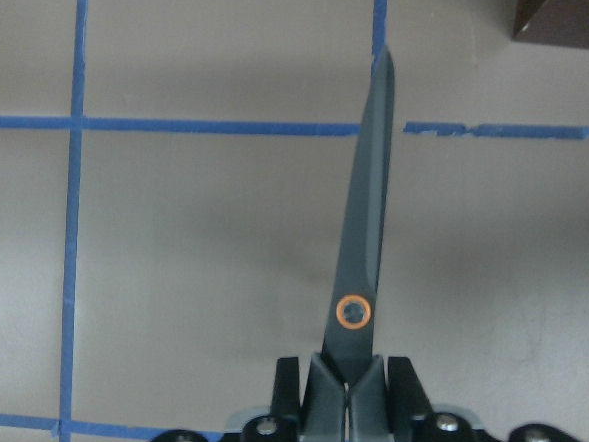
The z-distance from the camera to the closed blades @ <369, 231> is 14.8 cm.
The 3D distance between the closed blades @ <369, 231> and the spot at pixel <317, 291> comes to 22.1 cm.
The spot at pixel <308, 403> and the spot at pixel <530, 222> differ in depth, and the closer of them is the spot at pixel <308, 403>.
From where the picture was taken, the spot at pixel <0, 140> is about 39.1 cm away.
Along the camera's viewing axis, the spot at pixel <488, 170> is 34.9 cm out.
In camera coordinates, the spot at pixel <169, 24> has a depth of 37.6 cm.
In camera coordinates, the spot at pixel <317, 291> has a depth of 36.2 cm.
